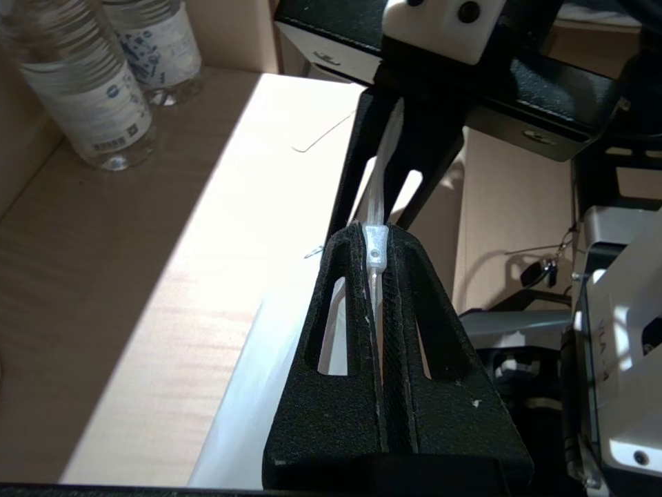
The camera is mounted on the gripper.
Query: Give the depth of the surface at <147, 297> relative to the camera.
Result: The camera is 32.0 centimetres from the surface at <147, 297>.
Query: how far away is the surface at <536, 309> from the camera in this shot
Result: It's 76.0 centimetres away.
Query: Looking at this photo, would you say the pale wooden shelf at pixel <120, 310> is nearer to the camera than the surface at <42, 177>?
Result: yes
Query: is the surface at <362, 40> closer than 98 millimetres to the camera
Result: no
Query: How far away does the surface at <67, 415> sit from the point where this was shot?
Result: The camera is 27.3 centimetres from the surface at <67, 415>.
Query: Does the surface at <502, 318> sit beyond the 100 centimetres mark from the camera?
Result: no
